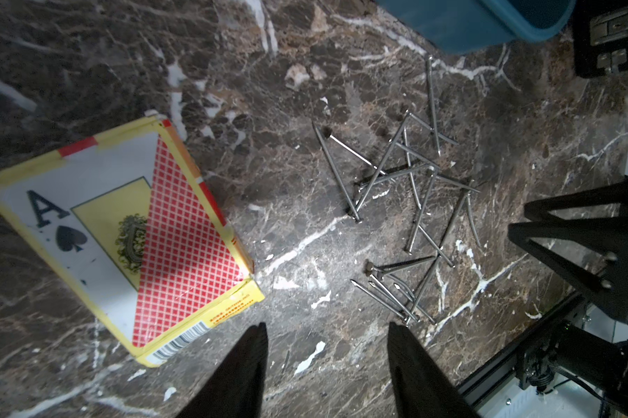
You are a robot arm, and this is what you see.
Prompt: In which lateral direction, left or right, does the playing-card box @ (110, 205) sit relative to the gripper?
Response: left

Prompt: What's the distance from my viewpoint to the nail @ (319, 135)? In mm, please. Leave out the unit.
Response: 159

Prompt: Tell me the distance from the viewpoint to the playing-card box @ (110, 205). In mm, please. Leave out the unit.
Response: 103

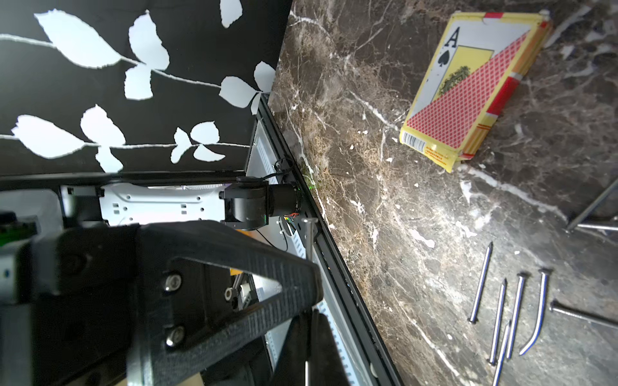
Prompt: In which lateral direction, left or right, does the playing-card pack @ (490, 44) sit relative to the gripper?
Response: right

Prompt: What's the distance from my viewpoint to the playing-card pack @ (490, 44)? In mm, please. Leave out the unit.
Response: 163

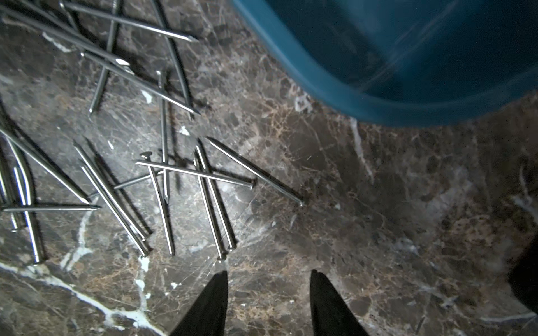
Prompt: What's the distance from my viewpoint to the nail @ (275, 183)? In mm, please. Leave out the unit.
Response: 122

